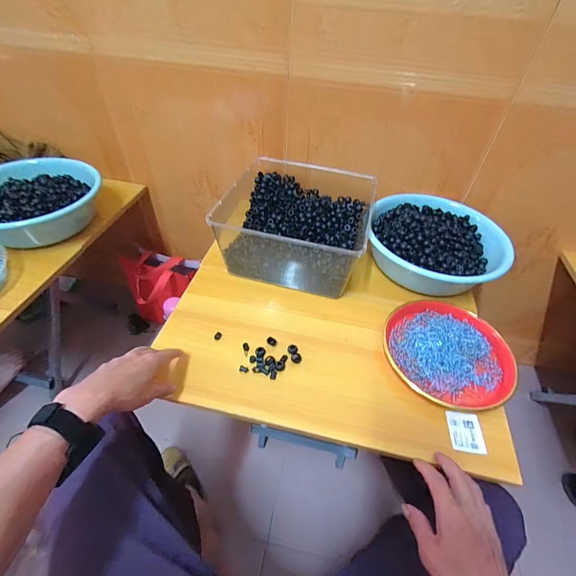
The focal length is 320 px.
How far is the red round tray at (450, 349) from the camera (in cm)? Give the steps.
Edges: (386, 355), (513, 356)
Real size ≈ 22.9 cm
Apparent size = √((513 − 386)² + (356 − 355)²) = 127 px
Depth = focal length × real size ÷ apparent size = 320 × 22.9 ÷ 127 = 57.7 cm
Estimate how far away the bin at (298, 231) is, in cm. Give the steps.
Edges: (207, 214), (367, 245)
Real size ≈ 35.8 cm
Apparent size = √((367 − 207)² + (245 − 214)²) = 163 px
Depth = focal length × real size ÷ apparent size = 320 × 35.8 ÷ 163 = 70.3 cm
